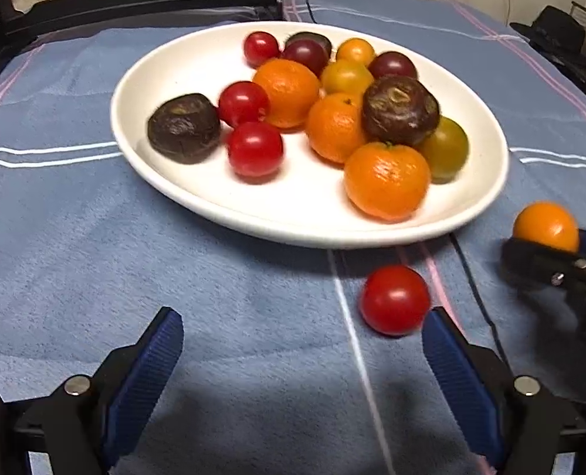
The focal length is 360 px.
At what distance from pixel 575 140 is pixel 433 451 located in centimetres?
35.2

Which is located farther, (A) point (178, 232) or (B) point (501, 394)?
(A) point (178, 232)

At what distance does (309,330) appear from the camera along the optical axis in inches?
5.93

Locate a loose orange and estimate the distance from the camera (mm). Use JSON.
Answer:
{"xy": [544, 225], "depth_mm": 143}

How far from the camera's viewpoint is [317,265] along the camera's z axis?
6.73 inches

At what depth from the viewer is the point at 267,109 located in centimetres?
19.4

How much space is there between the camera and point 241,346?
0.143 metres

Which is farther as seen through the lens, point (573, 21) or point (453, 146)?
point (573, 21)

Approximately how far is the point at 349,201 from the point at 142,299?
11.5 centimetres

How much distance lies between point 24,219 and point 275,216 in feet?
0.482

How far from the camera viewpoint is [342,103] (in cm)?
18.7

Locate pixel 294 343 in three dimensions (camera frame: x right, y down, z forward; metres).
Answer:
(0.001, 0.044, 0.146)

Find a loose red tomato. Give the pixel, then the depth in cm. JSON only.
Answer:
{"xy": [392, 300], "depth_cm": 13.8}

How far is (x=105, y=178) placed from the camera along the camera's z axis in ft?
0.631

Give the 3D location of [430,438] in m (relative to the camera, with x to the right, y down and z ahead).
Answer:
(0.055, 0.082, 0.122)

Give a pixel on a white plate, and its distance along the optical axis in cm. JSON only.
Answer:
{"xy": [190, 198], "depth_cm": 13.9}

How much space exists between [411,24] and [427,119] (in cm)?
38.5

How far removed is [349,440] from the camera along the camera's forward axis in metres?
0.121

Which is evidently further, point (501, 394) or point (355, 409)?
point (355, 409)

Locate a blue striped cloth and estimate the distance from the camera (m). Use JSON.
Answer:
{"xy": [13, 245], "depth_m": 0.155}

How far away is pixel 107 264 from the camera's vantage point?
0.158 meters
